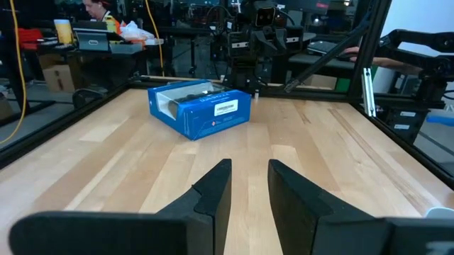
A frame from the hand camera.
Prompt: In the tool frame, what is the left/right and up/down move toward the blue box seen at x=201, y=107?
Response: 67 mm left / 59 mm down.

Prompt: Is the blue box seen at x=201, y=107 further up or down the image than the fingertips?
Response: Up.

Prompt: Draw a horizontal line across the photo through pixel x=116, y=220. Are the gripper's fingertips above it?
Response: Yes.

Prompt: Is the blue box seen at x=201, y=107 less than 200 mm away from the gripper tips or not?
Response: No.

